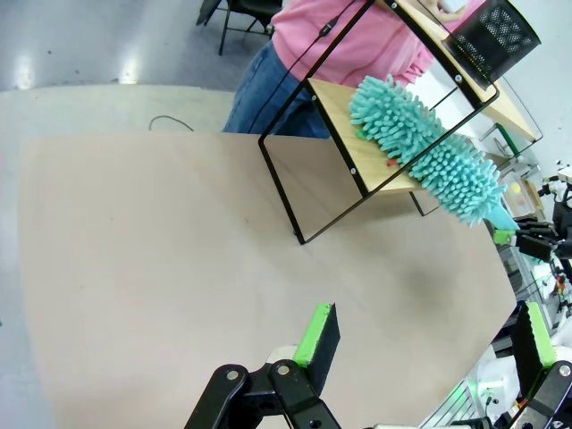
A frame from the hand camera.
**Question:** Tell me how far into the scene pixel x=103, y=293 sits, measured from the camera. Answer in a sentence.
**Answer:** Along the camera's viewing axis, pixel x=103, y=293 is 331 mm out.

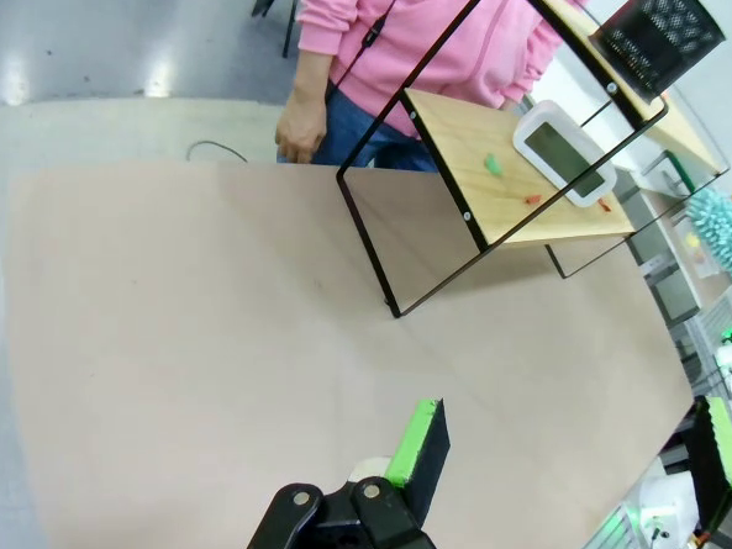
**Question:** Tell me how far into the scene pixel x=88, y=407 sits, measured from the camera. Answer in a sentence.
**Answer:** Along the camera's viewing axis, pixel x=88, y=407 is 304 mm out.

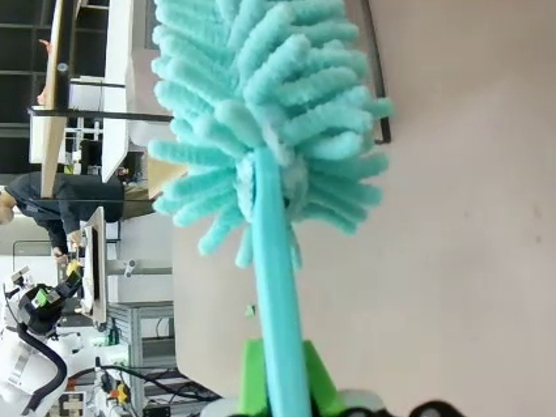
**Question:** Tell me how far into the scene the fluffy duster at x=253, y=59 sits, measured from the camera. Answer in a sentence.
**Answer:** Along the camera's viewing axis, the fluffy duster at x=253, y=59 is 144 mm out.

